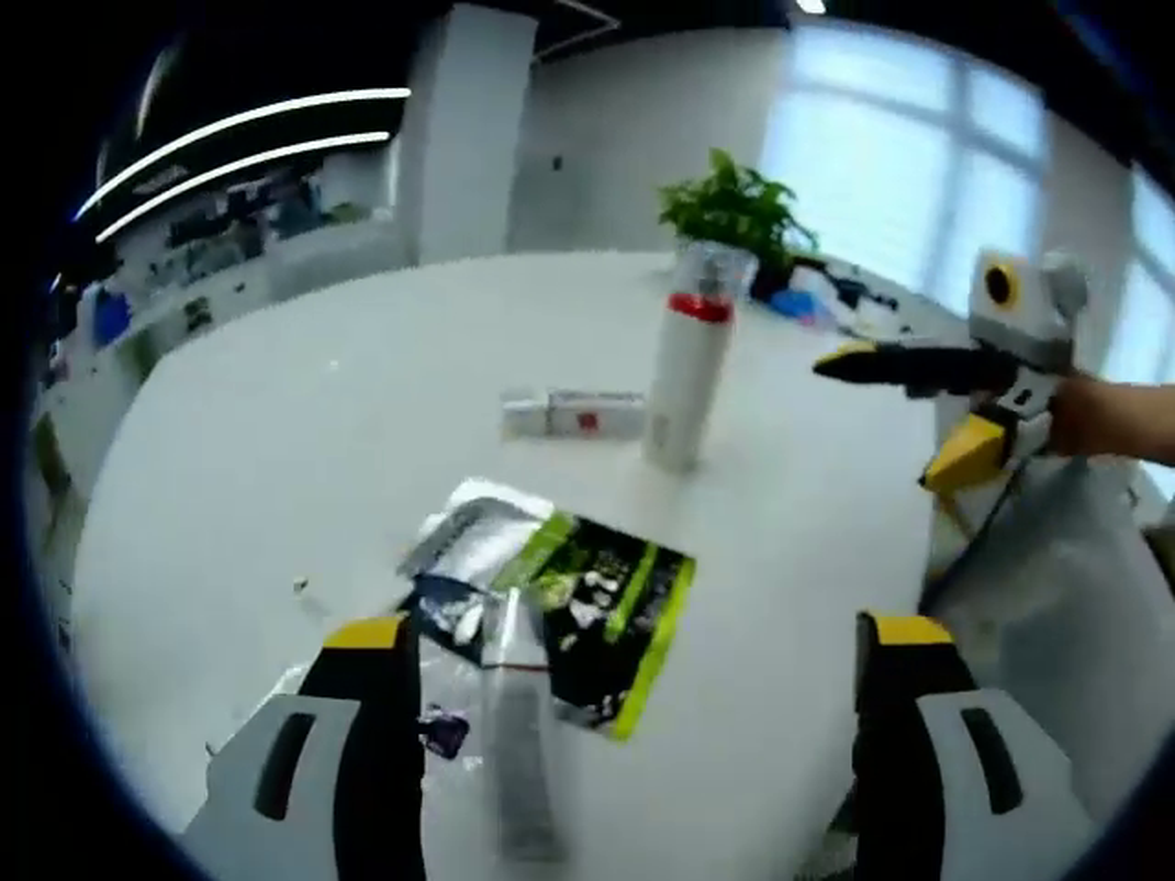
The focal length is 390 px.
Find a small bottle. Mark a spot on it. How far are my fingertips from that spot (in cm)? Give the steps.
Where the fingertips would meet: pixel (616, 602), depth ~ 12.4 cm
Small bottle: pixel (700, 316), depth ~ 23.0 cm
Forward = object depth - fingertip depth = 23.0 - 12.4 = 10.6 cm
Right of the fingertips ~ 5.0 cm
Down from the fingertips ~ -13.5 cm
Straight-line distance = sqrt(forward**2 + right**2 + down**2) = sqrt(10.6**2 + 5.0**2 + (-13.5)**2) = 17.9 cm
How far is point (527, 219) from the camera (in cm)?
283.7
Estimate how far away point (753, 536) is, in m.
0.252
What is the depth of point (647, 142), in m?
2.010
